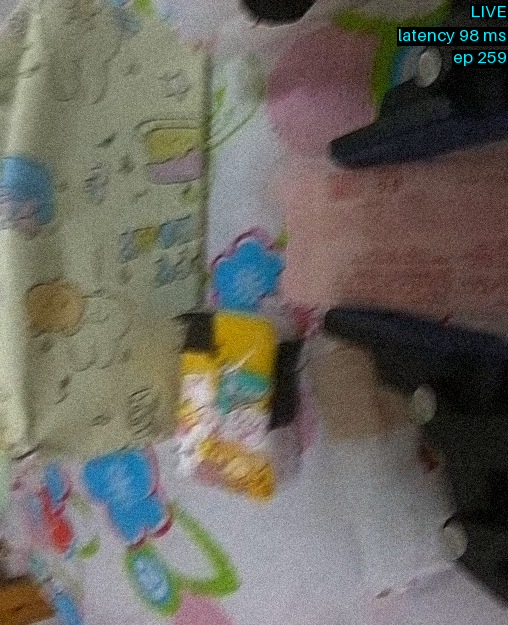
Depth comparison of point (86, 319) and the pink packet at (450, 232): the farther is point (86, 319).
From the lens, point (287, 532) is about 19.0 centimetres away.
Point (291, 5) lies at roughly 10.4 centimetres from the camera.
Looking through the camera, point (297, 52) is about 17.4 centimetres away.
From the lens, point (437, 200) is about 10.2 centimetres away.
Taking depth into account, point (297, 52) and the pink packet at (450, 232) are 12.1 centimetres apart.
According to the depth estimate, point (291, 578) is 18.8 centimetres from the camera.
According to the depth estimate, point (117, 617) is 29.7 centimetres from the camera.
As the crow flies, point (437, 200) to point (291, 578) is 17.4 centimetres.
